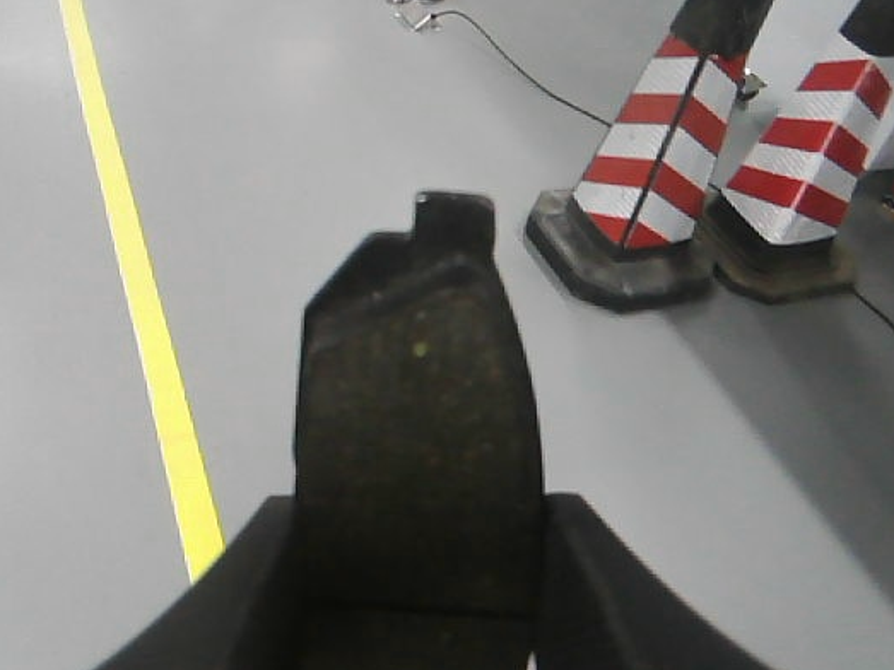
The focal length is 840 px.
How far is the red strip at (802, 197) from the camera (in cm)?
185.2
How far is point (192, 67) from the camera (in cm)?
218.4
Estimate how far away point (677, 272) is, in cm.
183.8
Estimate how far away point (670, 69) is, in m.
1.606
